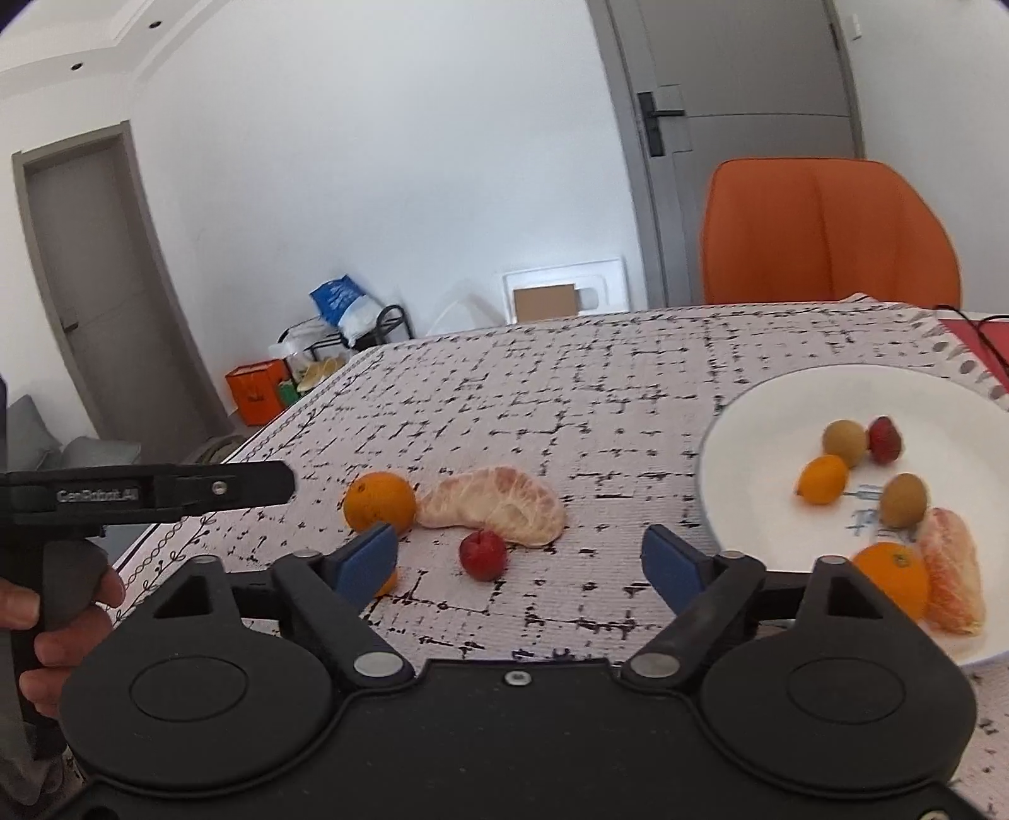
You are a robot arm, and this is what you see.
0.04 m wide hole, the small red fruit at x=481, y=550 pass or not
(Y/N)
Y
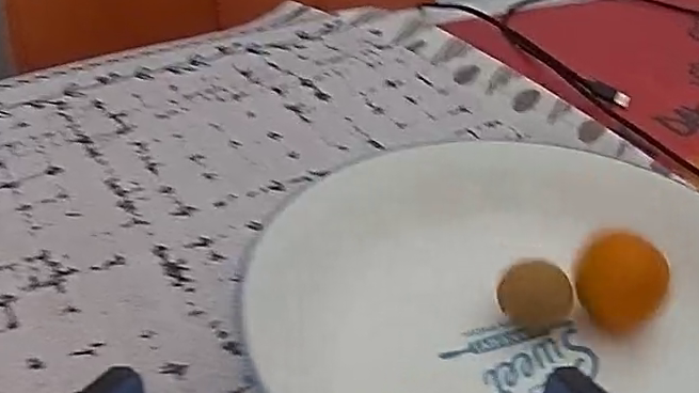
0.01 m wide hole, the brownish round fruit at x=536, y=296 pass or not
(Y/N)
N
